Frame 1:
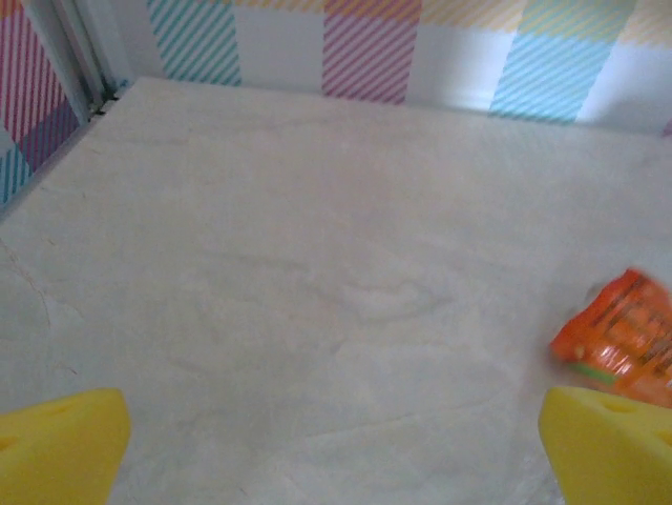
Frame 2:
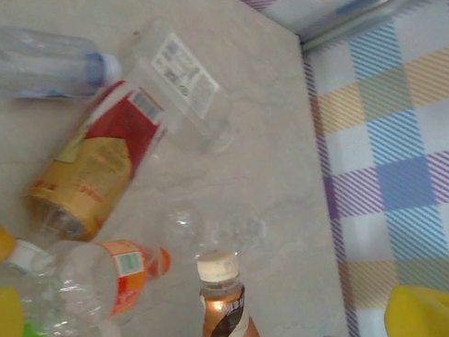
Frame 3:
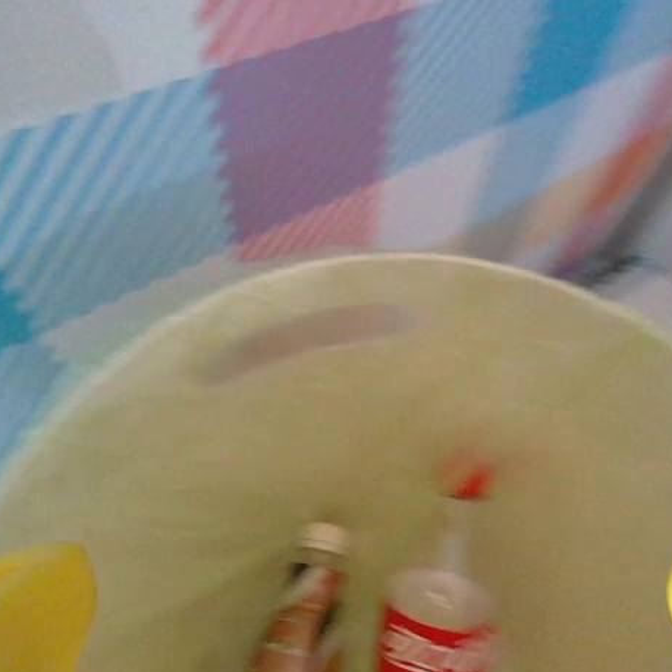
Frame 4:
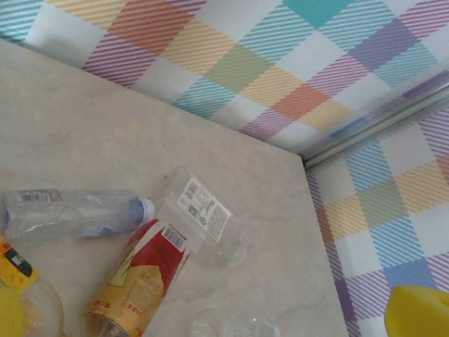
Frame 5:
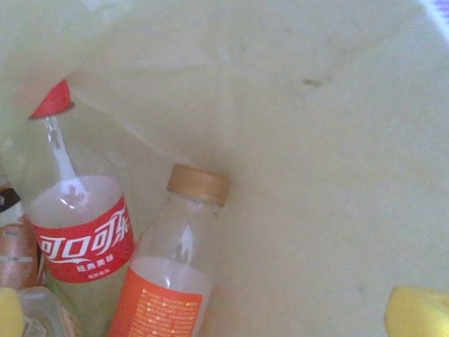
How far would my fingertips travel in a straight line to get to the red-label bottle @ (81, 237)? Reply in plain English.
5.7 inches in a straight line.
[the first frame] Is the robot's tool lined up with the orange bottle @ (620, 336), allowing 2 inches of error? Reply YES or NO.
NO.
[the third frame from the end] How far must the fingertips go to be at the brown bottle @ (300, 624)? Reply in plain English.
It's 11.7 inches.
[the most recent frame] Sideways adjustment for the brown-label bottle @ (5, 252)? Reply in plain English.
It comes to 5.7 inches to the left.
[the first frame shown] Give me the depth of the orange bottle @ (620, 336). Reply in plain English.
I'd say 7.7 inches.
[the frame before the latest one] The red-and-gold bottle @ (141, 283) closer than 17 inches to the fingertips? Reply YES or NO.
YES.
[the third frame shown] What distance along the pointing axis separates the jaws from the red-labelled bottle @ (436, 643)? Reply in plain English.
Around 5.0 inches to go.
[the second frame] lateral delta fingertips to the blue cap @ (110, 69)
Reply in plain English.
Close to 3.3 inches to the left.
